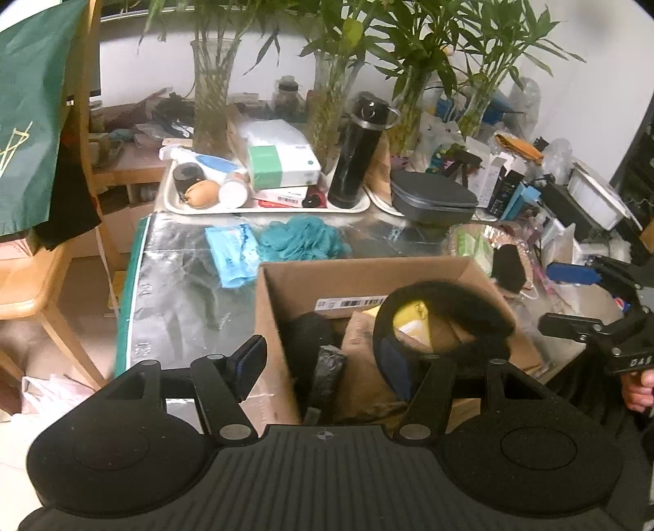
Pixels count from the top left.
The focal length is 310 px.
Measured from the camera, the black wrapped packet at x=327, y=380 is 23.2 centimetres away.
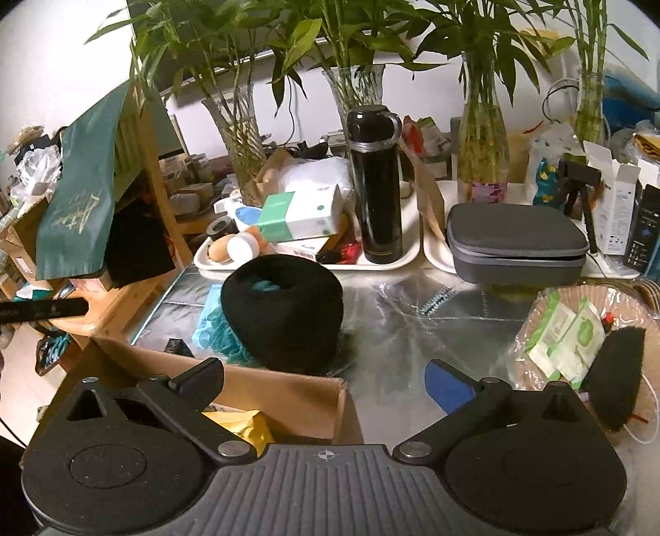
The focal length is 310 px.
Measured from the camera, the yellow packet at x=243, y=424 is 20.5 centimetres away.
